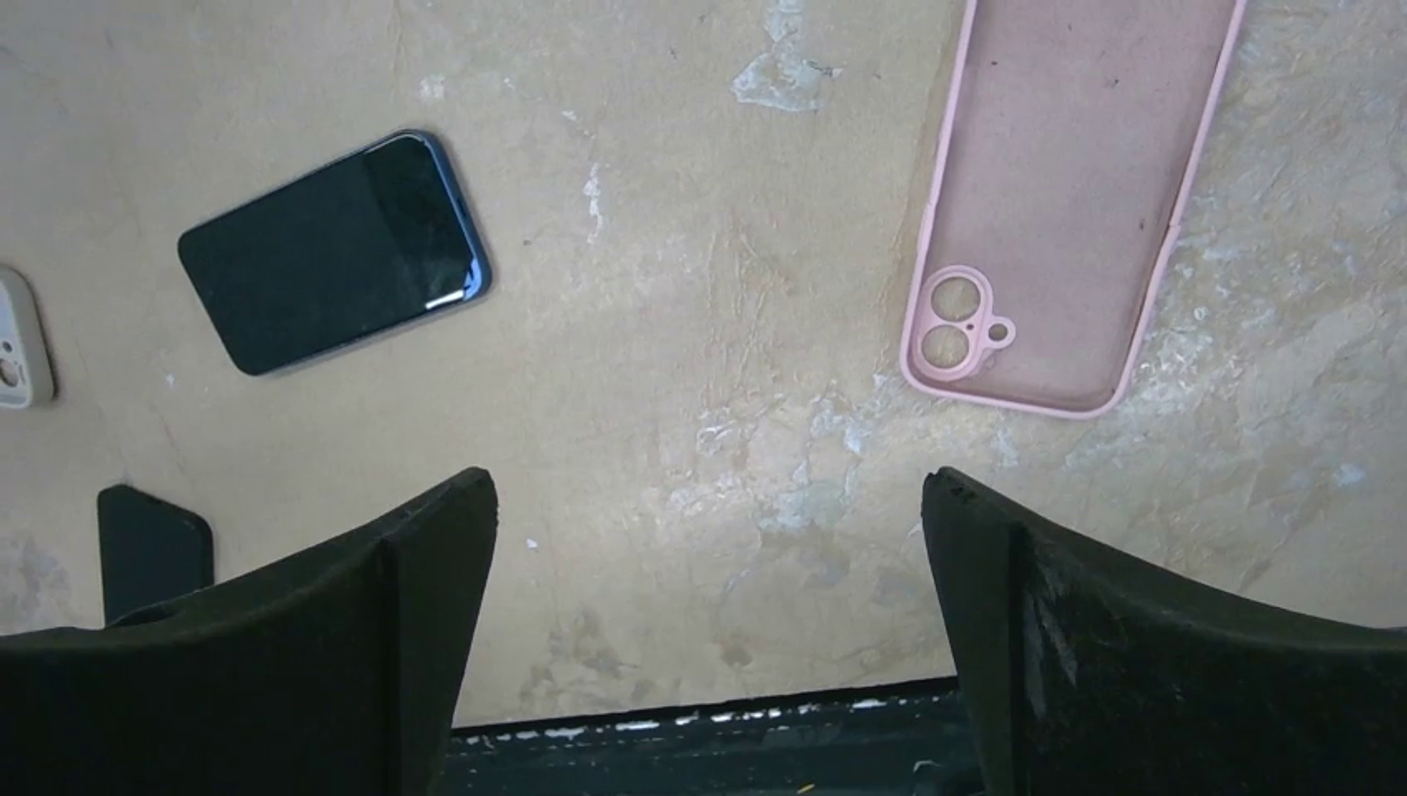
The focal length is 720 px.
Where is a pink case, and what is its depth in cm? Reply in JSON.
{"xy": [1087, 75], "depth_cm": 22.1}
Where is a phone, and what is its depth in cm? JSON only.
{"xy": [349, 256], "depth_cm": 30.5}
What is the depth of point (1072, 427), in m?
0.258
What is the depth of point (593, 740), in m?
0.363
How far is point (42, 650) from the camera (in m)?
0.051
